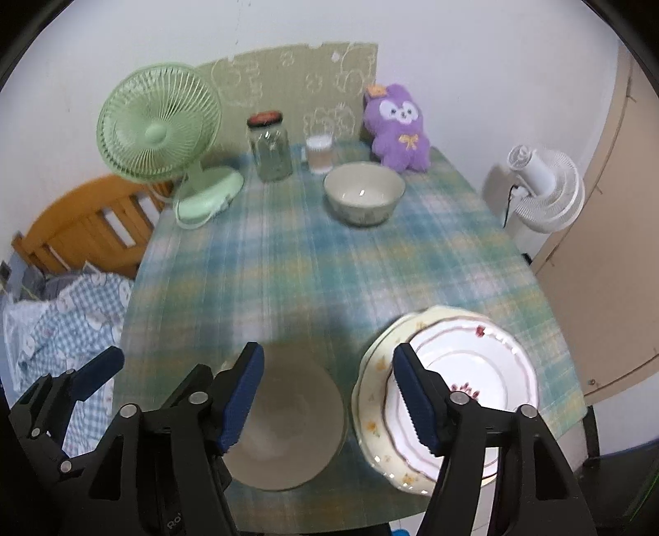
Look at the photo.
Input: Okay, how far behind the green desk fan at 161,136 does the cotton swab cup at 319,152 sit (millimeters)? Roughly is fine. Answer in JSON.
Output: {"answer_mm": 194}
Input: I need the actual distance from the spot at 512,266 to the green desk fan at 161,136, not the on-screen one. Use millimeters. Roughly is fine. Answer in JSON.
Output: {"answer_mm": 603}
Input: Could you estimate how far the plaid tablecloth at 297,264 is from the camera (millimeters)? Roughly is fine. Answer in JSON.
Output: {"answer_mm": 374}
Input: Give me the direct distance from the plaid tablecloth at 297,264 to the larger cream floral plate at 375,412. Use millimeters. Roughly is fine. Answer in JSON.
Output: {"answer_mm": 236}
